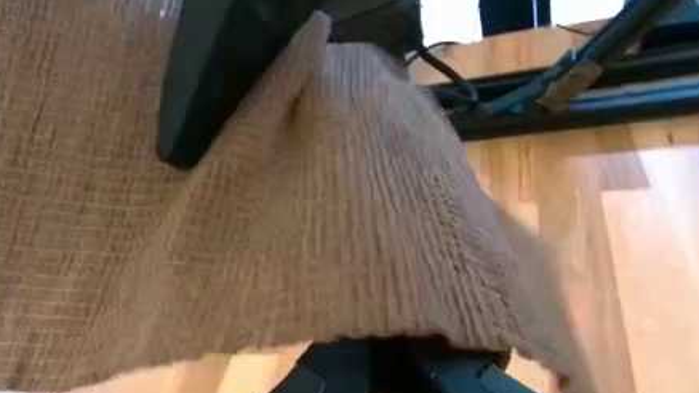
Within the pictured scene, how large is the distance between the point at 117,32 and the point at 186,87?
25 millimetres

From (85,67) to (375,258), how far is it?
3.00 inches

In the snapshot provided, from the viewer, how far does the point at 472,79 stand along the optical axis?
517 mm

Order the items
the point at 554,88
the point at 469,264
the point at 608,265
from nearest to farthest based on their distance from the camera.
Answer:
the point at 469,264, the point at 608,265, the point at 554,88

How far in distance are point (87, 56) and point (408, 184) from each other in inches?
2.96

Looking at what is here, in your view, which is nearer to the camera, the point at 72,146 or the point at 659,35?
the point at 72,146

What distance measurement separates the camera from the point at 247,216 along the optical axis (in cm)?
10.6

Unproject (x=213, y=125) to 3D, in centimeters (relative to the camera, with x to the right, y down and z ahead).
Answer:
(-2.9, -1.5, 10.8)

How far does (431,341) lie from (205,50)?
69 mm

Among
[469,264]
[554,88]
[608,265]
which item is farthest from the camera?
[554,88]

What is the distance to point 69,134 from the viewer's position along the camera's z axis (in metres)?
0.111

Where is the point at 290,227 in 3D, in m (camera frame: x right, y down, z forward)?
(-0.012, 0.006, 0.100)

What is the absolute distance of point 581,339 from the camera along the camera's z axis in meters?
0.312

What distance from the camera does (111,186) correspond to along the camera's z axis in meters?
0.113

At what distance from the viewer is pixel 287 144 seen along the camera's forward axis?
4.44 inches

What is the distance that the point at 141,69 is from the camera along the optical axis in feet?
0.373

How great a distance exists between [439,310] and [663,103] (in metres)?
0.415

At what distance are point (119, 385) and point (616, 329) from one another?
35.3 centimetres

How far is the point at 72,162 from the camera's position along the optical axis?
0.111 metres

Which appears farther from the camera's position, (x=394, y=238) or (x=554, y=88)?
(x=554, y=88)

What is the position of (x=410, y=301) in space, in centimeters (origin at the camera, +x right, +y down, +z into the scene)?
(1.0, 1.8, 8.8)

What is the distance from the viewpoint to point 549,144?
0.445m

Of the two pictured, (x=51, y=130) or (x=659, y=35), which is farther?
(x=659, y=35)
